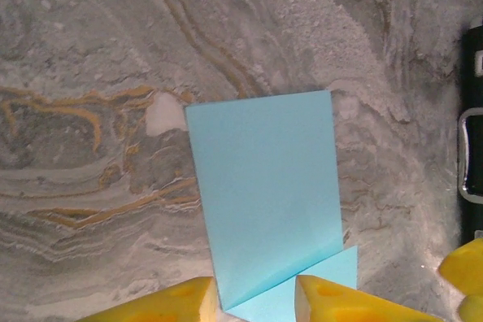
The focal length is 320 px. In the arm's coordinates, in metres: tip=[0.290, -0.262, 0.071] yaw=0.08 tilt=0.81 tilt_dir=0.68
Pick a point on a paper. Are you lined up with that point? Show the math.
Paper: at (266, 189)
Spot straight below the gripper: (167, 253)
Gap right in the image ≈ 0.056 m
Gap up in the image ≈ 0.025 m
Image right, in the arm's axes = (cos(yaw), sin(yaw)) = (cos(0.08), sin(0.08)) = (0.997, 0.080)
Image up, in the arm's axes = (-sin(yaw), cos(yaw)) = (-0.080, 0.997)
Move = gap right · image right + gap up · image up = 0.056 · (0.997, 0.080) + 0.025 · (-0.080, 0.997) = (0.054, 0.029) m
Goal = tip + move = (0.290, -0.262) + (0.054, 0.029) = (0.344, -0.233) m
Distance to move = √(0.054² + 0.029²) = 0.061 m
Lined up (within 0.02 m)? 0.061 ≥ 0.02, so no
